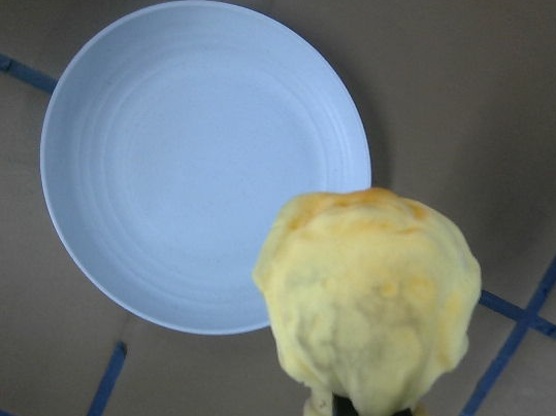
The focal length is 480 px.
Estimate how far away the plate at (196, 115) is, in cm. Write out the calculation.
True size: about 19.6 cm
Opposite edges: (99, 288), (288, 29)
Apparent size = sqrt((288 - 99)^2 + (288 - 29)^2) = 321 px
Depth = focal length * true size / apparent size = 480 * 19.6 / 321 = 29.3 cm
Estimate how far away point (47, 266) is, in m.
0.327
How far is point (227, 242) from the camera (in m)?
0.321
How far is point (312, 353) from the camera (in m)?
0.145
